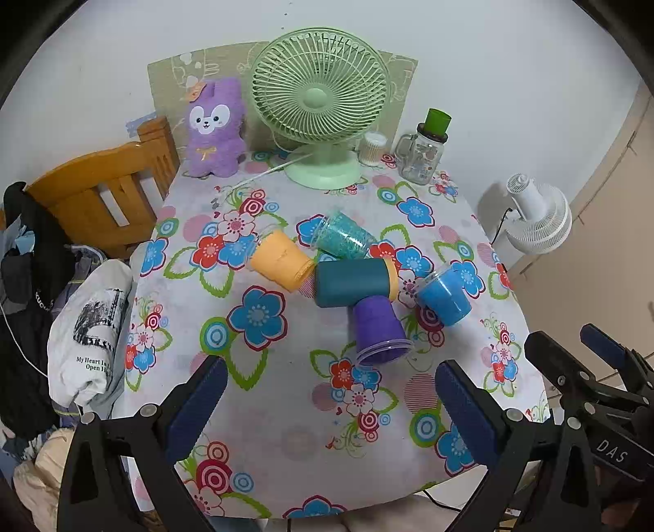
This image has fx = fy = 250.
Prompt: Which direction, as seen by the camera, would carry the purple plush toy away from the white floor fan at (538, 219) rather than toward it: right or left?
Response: Left.

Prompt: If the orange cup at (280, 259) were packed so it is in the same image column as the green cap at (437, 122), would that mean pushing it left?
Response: No.

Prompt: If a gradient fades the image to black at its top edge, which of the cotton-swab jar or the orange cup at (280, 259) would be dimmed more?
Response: The cotton-swab jar.

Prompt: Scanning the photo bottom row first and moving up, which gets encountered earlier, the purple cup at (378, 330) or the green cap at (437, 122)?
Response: The purple cup.

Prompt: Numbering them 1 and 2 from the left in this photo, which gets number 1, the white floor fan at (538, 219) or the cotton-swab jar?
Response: The cotton-swab jar.

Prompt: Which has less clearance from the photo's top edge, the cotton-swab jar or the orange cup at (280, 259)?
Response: The cotton-swab jar.

